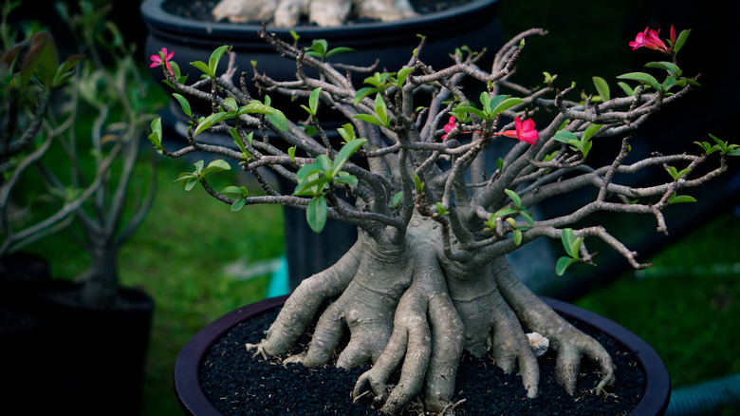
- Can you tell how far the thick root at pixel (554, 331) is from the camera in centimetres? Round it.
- 154 centimetres.
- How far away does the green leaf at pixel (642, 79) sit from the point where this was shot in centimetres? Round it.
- 128 centimetres.
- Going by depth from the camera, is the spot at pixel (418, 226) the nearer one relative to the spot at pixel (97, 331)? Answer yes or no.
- Yes.
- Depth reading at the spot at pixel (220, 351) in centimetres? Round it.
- 156 centimetres.
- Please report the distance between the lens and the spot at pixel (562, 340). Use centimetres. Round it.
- 154 centimetres.
